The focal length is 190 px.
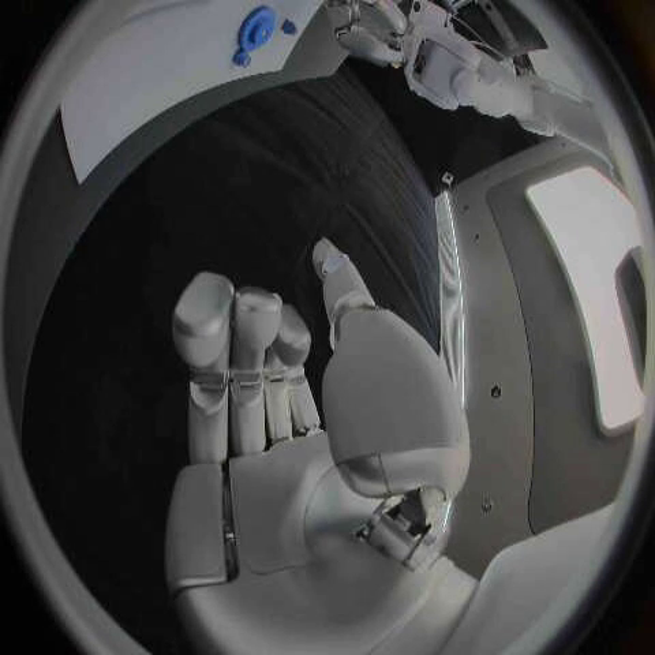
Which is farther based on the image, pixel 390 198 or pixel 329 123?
pixel 390 198

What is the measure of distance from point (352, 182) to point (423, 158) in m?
2.277

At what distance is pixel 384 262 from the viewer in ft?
3.696

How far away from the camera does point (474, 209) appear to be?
1.846m

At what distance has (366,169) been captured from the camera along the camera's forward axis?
46.01 inches

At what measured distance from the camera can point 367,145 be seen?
1.258 metres

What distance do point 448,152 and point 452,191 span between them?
55.7cm

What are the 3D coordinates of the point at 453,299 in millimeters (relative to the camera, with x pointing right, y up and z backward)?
(1472, 247, -1743)

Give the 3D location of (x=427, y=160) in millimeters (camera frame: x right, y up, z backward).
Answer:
(1668, 2114, -2165)

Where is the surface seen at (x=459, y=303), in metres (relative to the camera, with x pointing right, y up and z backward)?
(1.540, 0.212, -1.727)

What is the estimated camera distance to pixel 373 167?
4.082 ft

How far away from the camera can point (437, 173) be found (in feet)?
7.432

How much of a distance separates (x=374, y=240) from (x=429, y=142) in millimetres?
2358

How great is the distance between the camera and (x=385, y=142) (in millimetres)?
1527

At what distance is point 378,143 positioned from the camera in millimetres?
1404

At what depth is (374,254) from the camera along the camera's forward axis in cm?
107.1

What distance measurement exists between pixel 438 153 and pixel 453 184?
1.736 feet

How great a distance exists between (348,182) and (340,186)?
0.104 metres

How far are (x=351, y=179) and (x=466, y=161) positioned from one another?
2576 millimetres
